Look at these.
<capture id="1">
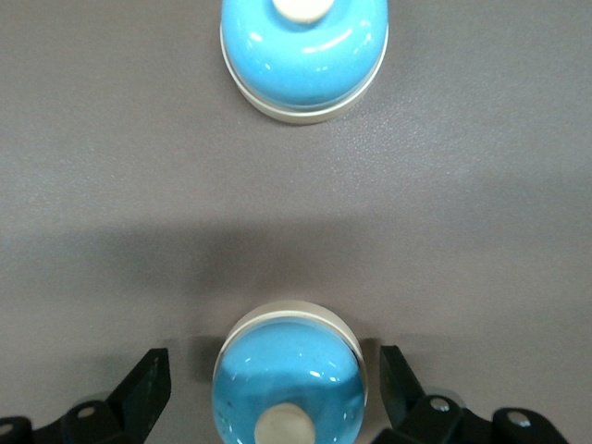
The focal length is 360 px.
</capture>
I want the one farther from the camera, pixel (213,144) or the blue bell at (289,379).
pixel (213,144)
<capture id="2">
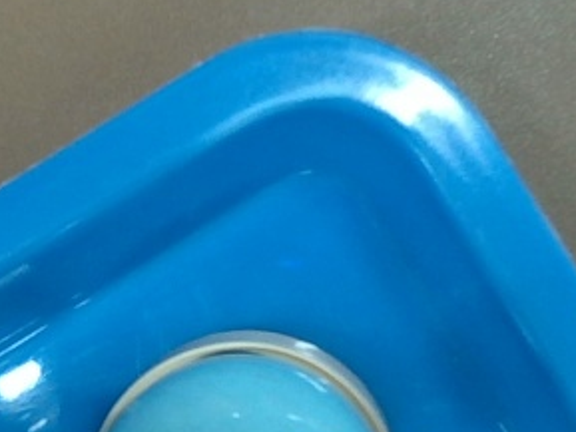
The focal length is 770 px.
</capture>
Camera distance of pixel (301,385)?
137 mm
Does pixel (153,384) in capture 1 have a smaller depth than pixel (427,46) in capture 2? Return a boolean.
true
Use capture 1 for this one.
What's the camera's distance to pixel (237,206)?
151 mm
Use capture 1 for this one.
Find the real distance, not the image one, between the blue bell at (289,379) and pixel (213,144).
96 mm
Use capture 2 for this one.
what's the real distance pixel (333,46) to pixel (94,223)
54 mm
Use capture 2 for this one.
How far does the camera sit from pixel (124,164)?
137 mm
